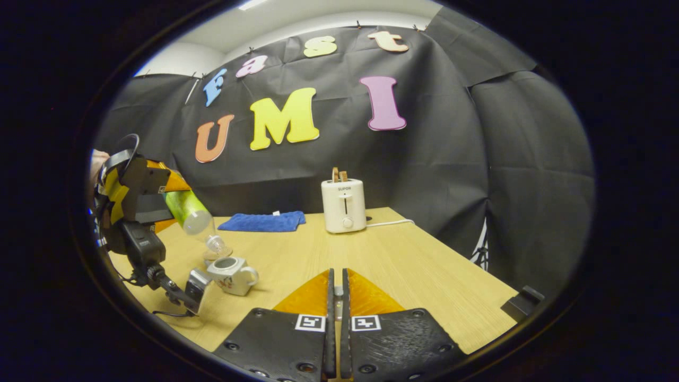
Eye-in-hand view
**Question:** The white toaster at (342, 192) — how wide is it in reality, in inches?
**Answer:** approximately 4.8 inches

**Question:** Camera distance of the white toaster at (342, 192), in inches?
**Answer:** approximately 19.6 inches

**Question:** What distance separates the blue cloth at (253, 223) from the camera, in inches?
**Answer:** approximately 25.3 inches

